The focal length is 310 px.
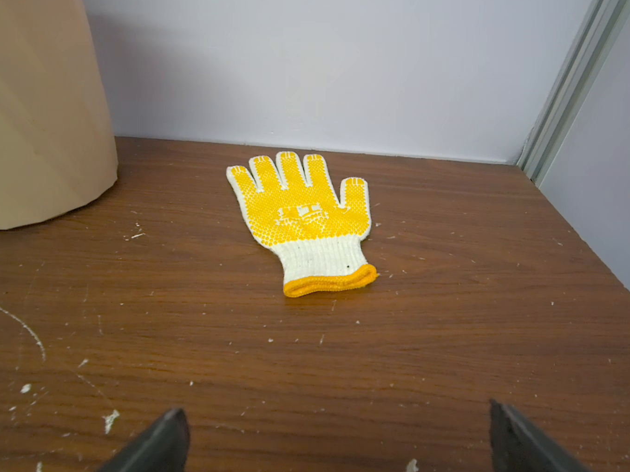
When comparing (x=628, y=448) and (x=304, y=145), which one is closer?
(x=628, y=448)

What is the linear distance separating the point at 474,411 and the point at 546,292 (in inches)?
5.46

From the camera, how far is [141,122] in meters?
0.474

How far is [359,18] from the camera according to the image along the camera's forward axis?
389mm

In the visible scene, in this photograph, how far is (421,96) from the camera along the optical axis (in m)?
0.431

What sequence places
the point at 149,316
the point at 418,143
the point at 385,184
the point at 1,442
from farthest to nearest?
1. the point at 418,143
2. the point at 385,184
3. the point at 149,316
4. the point at 1,442

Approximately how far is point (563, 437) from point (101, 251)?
0.356m

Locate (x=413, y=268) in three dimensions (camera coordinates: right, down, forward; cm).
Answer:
(8.9, 2.8, 27.3)

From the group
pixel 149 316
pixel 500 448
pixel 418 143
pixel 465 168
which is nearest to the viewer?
pixel 500 448

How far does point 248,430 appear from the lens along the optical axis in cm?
17.2

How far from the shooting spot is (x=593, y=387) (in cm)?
19.7

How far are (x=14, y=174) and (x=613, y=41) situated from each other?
621 millimetres

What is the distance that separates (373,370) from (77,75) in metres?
0.317

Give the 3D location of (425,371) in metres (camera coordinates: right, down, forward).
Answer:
(0.074, 0.084, 0.201)

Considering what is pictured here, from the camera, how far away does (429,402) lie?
0.613 feet

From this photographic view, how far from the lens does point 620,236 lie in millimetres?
322

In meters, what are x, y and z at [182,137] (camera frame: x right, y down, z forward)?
(-0.198, -0.138, 0.486)

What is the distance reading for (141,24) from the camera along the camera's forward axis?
404mm

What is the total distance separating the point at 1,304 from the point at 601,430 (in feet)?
1.327

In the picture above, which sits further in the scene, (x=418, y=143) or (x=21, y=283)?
(x=418, y=143)

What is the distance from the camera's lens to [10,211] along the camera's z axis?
0.276 metres

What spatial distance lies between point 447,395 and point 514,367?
5.7 centimetres

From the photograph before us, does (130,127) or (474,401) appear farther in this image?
(130,127)
